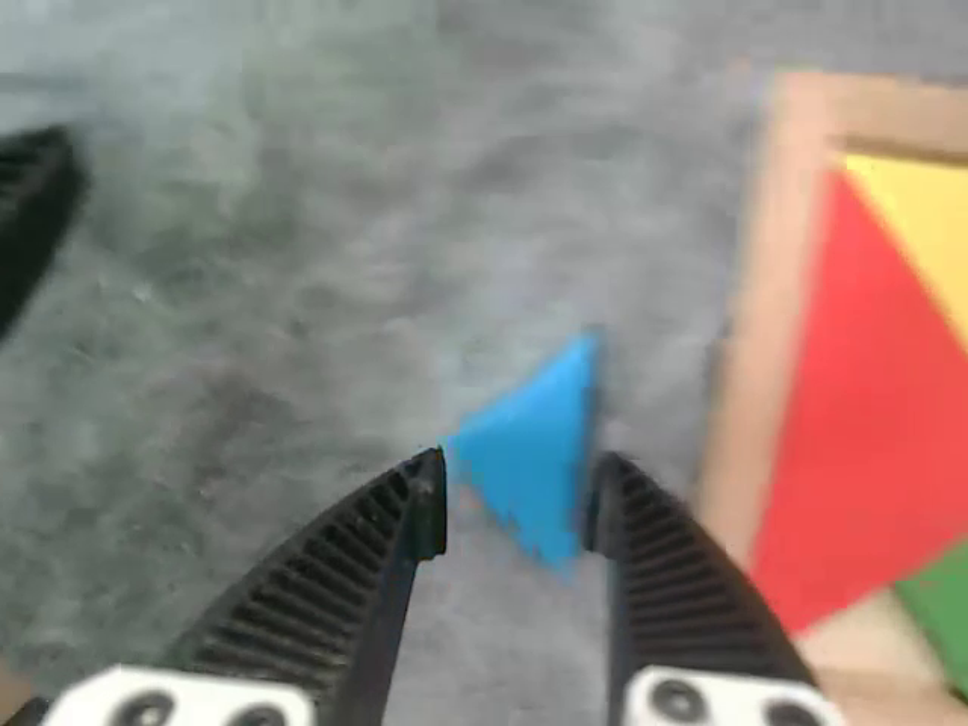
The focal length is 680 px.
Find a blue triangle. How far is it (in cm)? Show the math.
Position in the image: (531, 448)
Edges: (447, 437), (589, 452)
Size in pixels = √((589 − 447)² + (452 − 437)²) = 143 px
Real size ≈ 3.0 cm
Distance = focal length × real size ÷ size in pixels = 680 × 3.0 ÷ 143 = 14.3 cm
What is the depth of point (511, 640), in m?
0.155
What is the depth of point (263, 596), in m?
0.090
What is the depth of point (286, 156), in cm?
14.3
